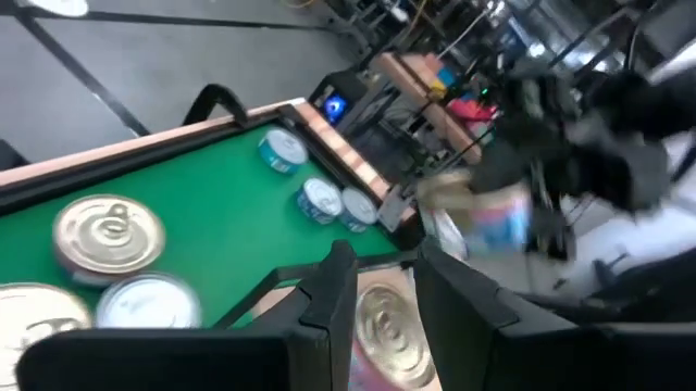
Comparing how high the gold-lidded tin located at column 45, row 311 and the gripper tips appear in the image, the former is lower.
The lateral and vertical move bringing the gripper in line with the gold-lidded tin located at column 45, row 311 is 240 mm to the left and 113 mm down.
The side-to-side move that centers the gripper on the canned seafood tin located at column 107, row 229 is 243 mm to the left.
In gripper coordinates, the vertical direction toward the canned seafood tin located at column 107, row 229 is down.
